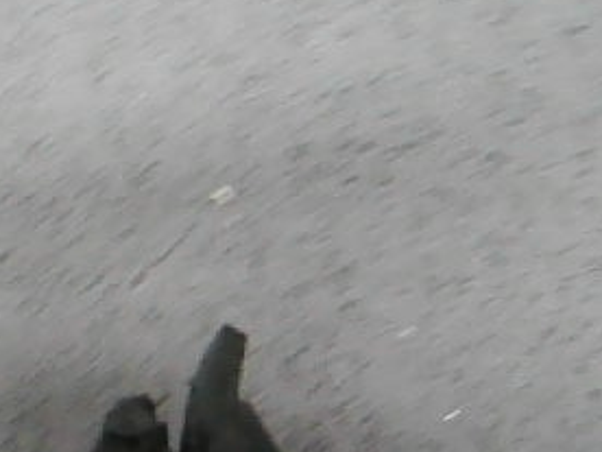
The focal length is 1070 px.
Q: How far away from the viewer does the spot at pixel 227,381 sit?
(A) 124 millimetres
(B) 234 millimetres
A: (A) 124 millimetres
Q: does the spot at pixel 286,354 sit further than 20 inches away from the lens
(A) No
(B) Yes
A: (A) No
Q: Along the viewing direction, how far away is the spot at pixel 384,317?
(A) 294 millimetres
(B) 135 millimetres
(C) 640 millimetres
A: (A) 294 millimetres
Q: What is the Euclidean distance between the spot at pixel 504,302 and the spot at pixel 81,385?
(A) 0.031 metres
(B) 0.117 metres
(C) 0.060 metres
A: (B) 0.117 metres
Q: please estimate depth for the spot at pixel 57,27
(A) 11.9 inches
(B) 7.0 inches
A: (A) 11.9 inches
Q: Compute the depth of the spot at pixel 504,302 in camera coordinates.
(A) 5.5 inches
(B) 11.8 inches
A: (B) 11.8 inches
